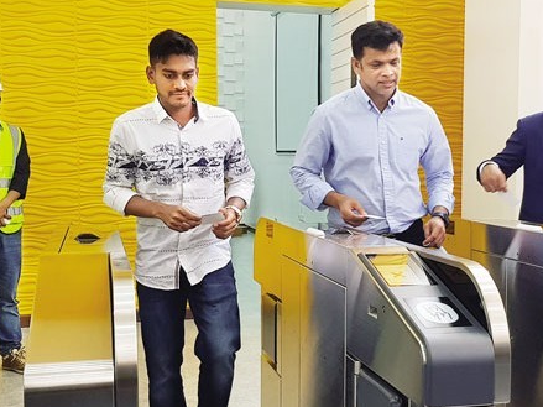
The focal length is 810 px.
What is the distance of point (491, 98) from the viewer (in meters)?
5.65

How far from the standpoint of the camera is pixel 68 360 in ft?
5.52

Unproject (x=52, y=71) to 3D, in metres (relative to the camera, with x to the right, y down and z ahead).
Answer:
(-1.49, -0.91, 5.77)

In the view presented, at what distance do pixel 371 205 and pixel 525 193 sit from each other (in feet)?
2.03

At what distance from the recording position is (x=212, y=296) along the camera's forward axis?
272cm

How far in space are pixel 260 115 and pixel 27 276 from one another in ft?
13.2

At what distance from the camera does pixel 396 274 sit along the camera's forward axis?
1.94 meters

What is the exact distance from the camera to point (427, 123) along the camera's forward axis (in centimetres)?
288

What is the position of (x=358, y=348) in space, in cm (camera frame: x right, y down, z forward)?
(22, 37, 204)

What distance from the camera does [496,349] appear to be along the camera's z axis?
165 centimetres

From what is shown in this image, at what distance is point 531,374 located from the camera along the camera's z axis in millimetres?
2566

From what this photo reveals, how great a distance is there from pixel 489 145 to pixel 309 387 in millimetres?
3611

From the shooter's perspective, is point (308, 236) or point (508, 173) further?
point (508, 173)

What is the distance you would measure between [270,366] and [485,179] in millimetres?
1042

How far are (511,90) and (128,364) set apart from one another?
4266 millimetres

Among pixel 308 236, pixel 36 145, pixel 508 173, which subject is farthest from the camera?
pixel 36 145

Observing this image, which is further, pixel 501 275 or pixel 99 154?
pixel 99 154

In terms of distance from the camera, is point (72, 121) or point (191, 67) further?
point (72, 121)

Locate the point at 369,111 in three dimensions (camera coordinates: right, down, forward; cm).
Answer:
(34, -32, 283)

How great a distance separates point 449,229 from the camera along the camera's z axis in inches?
119

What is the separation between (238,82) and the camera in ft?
29.6

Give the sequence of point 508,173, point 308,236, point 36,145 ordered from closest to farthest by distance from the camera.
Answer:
point 308,236 < point 508,173 < point 36,145

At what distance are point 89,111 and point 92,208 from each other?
673 millimetres
